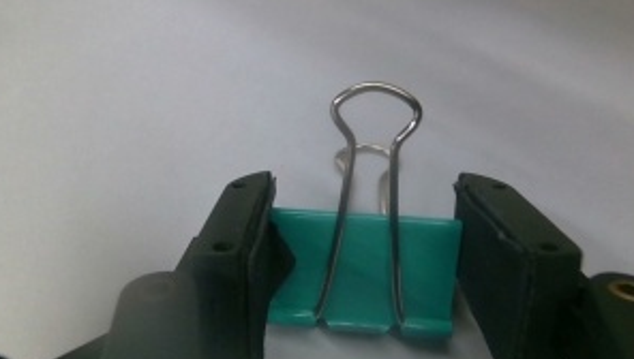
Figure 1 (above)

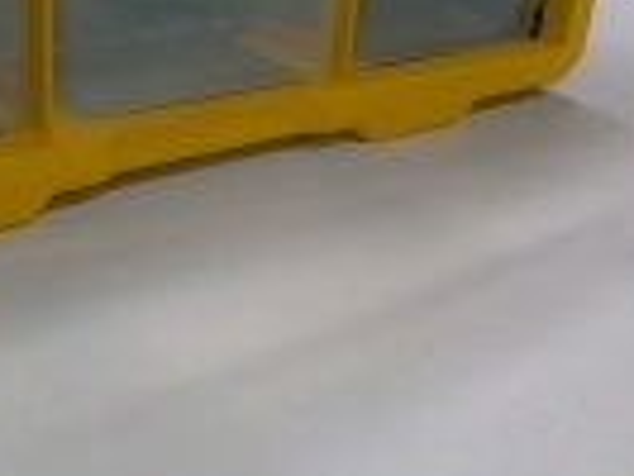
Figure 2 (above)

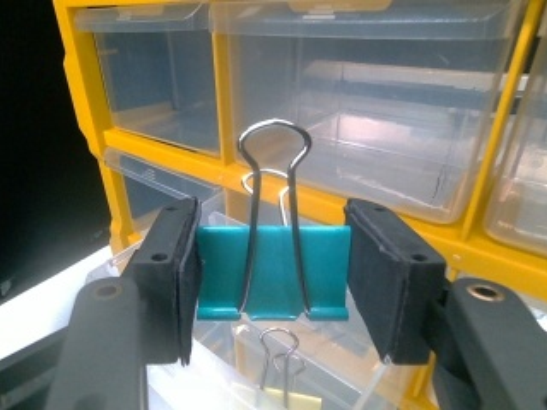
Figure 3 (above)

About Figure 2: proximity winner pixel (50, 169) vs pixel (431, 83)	pixel (50, 169)
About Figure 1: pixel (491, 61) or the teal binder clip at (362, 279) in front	teal binder clip at (362, 279)
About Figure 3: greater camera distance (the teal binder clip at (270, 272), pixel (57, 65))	pixel (57, 65)
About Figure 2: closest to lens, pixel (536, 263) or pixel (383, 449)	pixel (383, 449)
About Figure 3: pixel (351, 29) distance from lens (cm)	13.1
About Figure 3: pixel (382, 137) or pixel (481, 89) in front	pixel (481, 89)
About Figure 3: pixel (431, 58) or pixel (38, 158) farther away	pixel (38, 158)
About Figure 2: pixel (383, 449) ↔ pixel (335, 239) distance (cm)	10.1
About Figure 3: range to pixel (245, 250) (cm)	9.4
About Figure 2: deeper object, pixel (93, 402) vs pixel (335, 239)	pixel (335, 239)
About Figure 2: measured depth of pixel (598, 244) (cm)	34.4
